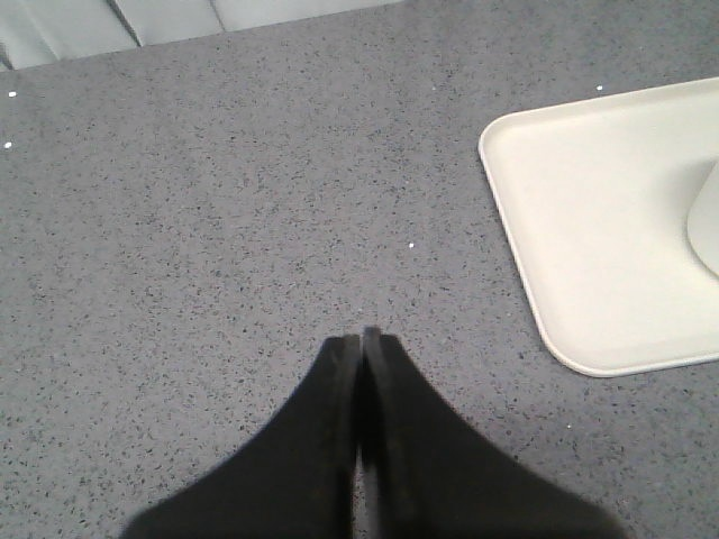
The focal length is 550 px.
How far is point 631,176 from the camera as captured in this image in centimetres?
40.7

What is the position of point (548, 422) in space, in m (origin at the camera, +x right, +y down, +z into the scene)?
(0.108, 0.102, 0.318)

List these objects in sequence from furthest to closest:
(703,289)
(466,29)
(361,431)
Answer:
(466,29)
(703,289)
(361,431)

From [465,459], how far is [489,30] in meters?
0.523

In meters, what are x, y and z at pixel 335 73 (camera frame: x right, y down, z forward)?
(-0.024, -0.162, 0.521)

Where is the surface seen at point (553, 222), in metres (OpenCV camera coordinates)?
(0.137, -0.015, 0.393)

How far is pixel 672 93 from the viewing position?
1.440 ft

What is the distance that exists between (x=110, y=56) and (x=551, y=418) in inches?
21.36

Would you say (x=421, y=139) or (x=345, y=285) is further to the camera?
(x=421, y=139)

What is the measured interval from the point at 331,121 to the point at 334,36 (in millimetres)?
122

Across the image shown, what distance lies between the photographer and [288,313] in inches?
14.97

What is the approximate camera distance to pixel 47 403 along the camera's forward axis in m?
0.365

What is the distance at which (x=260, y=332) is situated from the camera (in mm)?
374

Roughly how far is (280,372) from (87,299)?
0.164 meters

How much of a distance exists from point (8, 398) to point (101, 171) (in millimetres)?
202

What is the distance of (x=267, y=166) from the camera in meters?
0.464

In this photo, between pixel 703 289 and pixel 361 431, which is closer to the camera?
pixel 361 431

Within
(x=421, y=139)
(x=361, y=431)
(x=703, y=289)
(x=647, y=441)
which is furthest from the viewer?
(x=421, y=139)

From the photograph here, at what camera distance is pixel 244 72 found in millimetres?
539

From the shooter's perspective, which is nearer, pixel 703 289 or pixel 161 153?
pixel 703 289

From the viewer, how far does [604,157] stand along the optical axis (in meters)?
0.420

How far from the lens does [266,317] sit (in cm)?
38.1

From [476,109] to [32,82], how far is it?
0.453 m
